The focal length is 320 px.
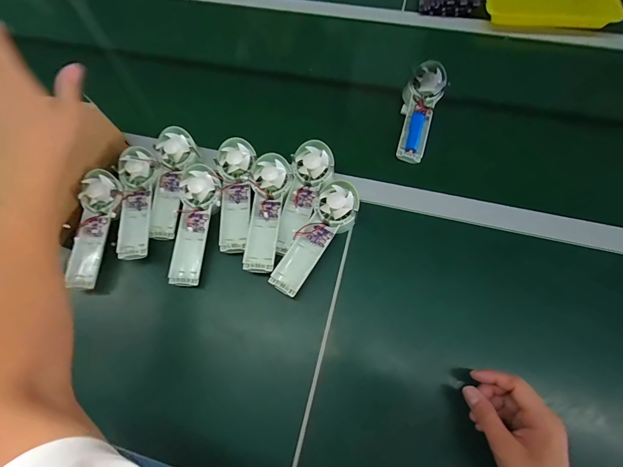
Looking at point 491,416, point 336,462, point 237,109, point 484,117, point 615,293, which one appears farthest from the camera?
point 237,109

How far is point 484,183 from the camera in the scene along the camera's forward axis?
1030mm

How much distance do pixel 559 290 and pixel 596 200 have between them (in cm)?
51.0

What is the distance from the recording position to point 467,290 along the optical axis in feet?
1.818

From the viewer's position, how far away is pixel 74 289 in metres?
0.438

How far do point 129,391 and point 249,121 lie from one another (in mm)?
551

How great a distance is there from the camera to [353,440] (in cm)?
40.6

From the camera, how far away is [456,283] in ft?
1.824

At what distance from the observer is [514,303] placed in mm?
526

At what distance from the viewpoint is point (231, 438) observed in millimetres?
382

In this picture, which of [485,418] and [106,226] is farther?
[106,226]

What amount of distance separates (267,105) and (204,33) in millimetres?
466

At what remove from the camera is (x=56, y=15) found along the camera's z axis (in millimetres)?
889

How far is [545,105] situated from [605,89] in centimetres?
16.0

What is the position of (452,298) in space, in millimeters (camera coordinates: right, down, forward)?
(257, 119, 575)

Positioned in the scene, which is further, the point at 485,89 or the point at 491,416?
the point at 485,89

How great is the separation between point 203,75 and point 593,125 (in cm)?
74.0

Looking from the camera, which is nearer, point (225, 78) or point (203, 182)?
point (203, 182)

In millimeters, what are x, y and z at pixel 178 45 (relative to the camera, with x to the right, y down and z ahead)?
(-409, -579, 968)

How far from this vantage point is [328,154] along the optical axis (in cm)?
47.2

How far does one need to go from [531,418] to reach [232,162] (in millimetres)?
482

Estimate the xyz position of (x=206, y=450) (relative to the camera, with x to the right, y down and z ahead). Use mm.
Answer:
(-124, 256, 372)

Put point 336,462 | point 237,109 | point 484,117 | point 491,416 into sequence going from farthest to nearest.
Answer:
1. point 237,109
2. point 484,117
3. point 336,462
4. point 491,416
